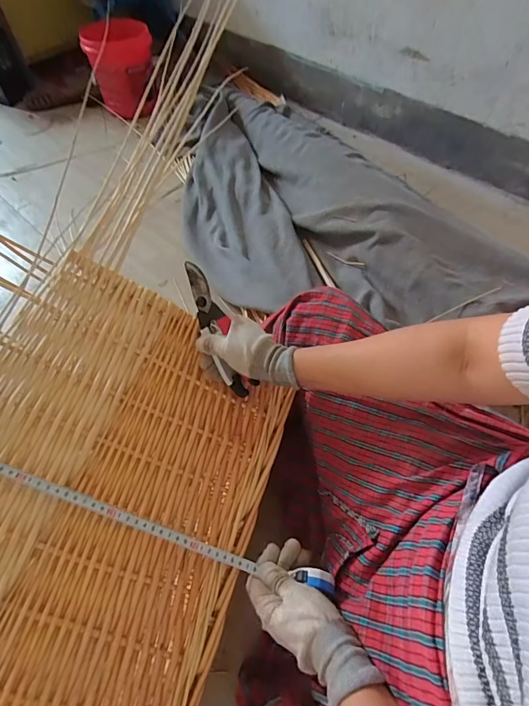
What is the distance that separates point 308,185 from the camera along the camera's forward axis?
3.719 ft

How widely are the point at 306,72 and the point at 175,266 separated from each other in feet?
3.265

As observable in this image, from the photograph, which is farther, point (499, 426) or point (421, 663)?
point (499, 426)

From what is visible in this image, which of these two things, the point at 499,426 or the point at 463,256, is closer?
the point at 499,426

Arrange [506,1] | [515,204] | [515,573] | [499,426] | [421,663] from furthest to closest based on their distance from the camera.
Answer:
[515,204] → [506,1] → [499,426] → [421,663] → [515,573]

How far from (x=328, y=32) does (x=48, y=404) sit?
5.102ft

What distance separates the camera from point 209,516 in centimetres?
48.9

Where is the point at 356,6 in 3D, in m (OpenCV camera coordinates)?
(0.289, -1.089, 1.224)

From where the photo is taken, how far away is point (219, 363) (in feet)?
1.754

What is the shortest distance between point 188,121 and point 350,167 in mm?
659

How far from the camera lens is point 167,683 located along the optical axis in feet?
1.330

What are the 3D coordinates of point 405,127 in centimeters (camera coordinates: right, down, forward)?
(49.3, -79.0, 136.4)

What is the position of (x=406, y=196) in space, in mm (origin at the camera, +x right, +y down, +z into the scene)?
(394, -434, 1080)

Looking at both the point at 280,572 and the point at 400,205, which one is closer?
the point at 280,572

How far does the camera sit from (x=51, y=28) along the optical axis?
154.5 cm

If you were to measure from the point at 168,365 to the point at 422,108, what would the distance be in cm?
129.8

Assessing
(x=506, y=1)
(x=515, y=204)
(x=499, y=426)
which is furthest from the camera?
(x=515, y=204)

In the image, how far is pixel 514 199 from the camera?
4.173ft

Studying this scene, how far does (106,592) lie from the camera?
410 mm

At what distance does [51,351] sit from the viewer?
1.556ft

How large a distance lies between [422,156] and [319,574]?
141.6 centimetres

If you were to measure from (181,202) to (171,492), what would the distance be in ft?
3.442

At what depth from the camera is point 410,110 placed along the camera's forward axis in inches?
51.97
